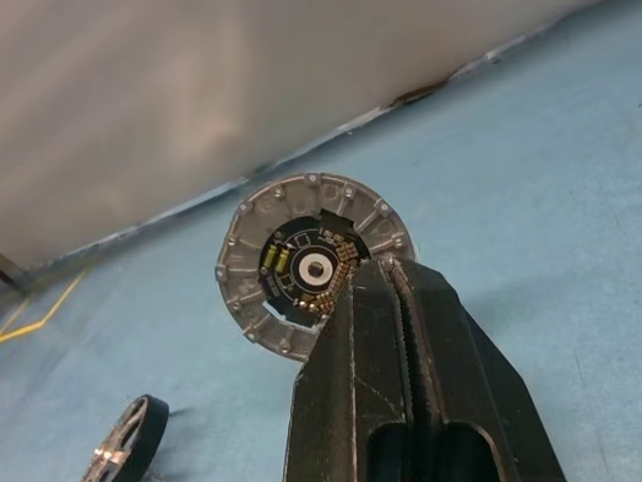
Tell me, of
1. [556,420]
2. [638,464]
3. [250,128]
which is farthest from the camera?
[250,128]

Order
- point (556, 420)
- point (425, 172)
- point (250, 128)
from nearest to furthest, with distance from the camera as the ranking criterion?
point (556, 420), point (425, 172), point (250, 128)

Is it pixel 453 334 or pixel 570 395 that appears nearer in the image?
pixel 453 334

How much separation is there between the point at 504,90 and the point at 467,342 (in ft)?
1.271

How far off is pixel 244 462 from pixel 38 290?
0.669 m

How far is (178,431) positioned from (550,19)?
0.462 m

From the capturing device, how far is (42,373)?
51.4cm

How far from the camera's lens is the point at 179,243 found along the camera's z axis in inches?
22.28

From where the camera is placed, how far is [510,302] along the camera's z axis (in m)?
0.237

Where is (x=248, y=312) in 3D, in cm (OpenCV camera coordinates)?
(-3.3, 3.2, 22.3)

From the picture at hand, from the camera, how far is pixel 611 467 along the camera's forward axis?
6.36 inches

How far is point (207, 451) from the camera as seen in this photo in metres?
0.283

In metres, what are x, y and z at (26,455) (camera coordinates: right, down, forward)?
(-0.237, 0.172, 0.397)

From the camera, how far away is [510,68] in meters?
0.426

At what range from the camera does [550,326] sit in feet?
0.700

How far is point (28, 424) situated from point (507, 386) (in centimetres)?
49.0

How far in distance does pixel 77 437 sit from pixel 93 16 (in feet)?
1.368

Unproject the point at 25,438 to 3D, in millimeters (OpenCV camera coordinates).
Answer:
(-253, 169, 421)

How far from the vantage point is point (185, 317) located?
0.424 meters

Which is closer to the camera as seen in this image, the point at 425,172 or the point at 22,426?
the point at 425,172

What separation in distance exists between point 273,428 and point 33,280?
75.2cm

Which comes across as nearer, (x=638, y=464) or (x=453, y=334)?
(x=453, y=334)

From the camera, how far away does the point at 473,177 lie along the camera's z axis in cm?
33.7
